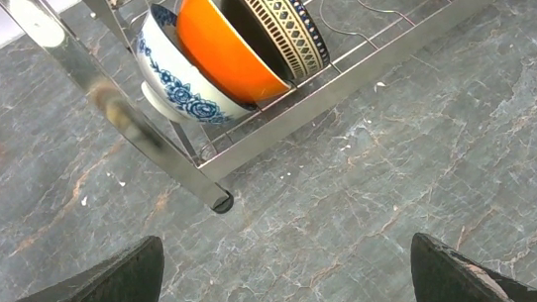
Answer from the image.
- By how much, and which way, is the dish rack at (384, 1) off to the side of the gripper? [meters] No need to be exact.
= 0.10 to the right
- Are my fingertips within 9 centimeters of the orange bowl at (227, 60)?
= Nope.
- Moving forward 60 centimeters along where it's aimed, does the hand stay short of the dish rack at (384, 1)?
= Nope.
